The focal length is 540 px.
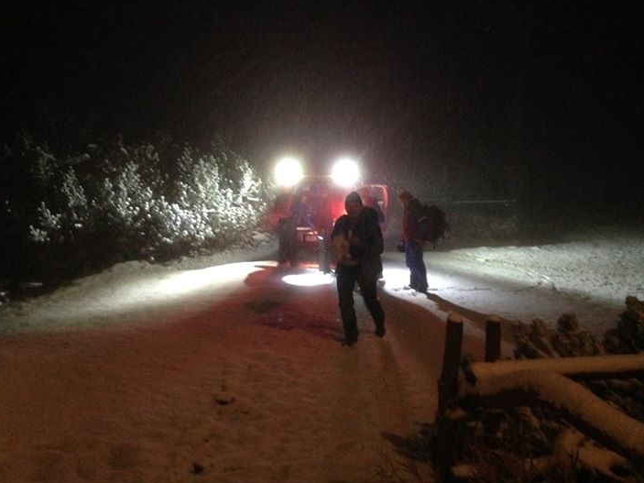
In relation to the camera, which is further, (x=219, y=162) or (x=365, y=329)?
(x=219, y=162)

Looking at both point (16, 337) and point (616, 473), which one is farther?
point (16, 337)

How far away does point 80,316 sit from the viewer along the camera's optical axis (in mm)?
8602

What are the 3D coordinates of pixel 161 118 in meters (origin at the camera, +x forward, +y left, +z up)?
(20.69, 6.13, 4.70)

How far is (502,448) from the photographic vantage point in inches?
141

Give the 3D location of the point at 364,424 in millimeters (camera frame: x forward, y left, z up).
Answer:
(4779, -372, -1621)

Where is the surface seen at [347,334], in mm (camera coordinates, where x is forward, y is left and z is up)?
(6793, -322, -1163)

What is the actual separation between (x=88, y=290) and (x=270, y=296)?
13.3 feet

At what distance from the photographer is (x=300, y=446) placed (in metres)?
4.39

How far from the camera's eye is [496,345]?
12.6 feet

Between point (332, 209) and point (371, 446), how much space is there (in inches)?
309

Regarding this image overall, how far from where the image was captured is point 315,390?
5.45 m

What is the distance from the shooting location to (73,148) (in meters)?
15.6

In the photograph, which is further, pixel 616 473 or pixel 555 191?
pixel 555 191

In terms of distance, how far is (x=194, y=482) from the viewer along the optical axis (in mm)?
3865

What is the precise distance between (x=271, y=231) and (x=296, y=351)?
40.5ft

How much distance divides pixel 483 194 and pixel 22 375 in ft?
80.8

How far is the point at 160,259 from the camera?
13.9 metres

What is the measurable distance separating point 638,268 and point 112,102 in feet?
59.7

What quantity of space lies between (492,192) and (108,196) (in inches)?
786

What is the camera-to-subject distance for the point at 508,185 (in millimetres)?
27130

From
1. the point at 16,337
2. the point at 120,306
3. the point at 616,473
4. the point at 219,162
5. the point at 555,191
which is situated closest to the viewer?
the point at 616,473

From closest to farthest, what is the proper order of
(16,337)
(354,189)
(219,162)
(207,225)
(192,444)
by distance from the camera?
1. (192,444)
2. (16,337)
3. (354,189)
4. (207,225)
5. (219,162)
